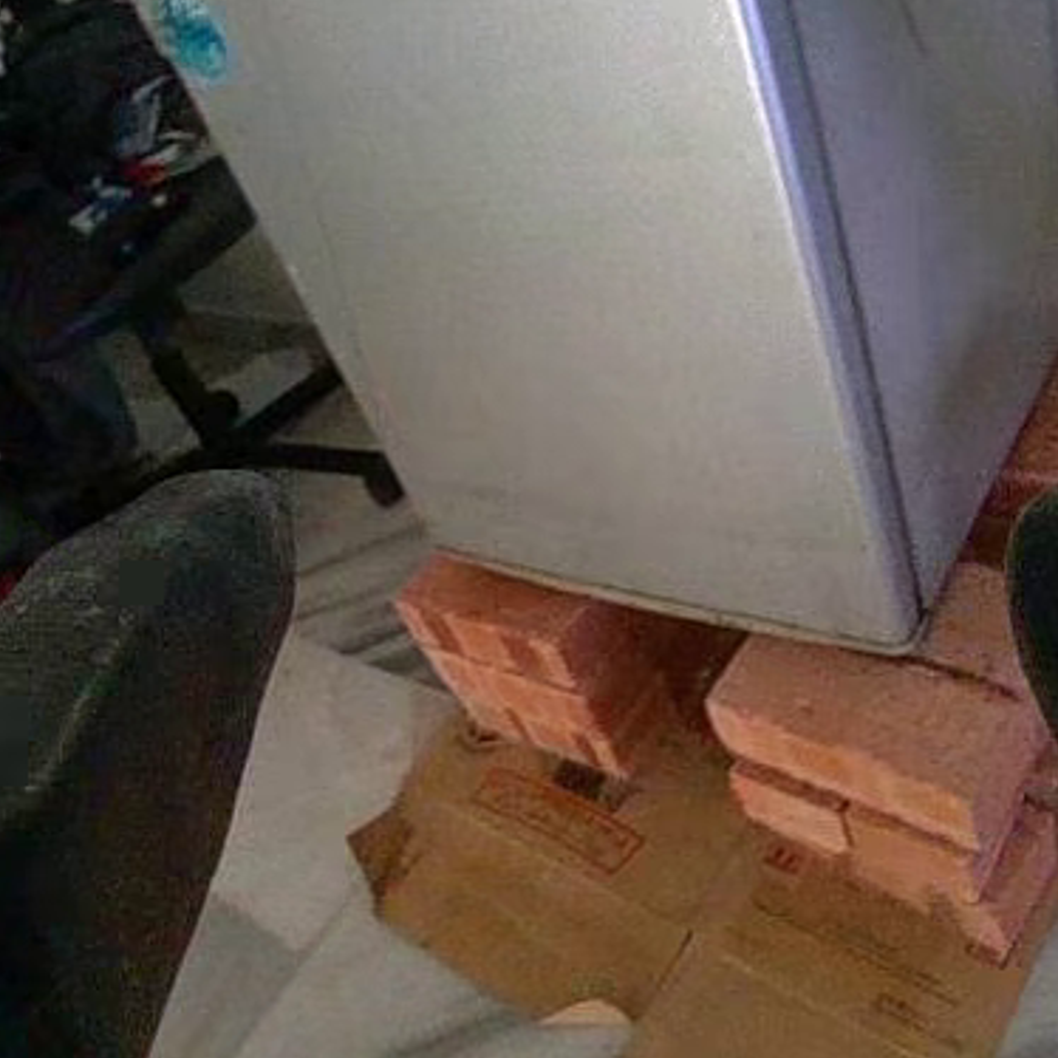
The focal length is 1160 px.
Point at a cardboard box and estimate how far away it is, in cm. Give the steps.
Pixel: (818, 1014)
Opposite edges: (665, 983), (1008, 1019)
Span in the image = √((1008 − 665)² + (1019 − 983)²) = 345 px
True span ≈ 25.4 cm
Depth = focal length × true span / span in the image = 1160 × 25.4 / 345 = 85.4 cm
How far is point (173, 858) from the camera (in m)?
0.07
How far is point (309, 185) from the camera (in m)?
0.80
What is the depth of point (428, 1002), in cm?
96.8
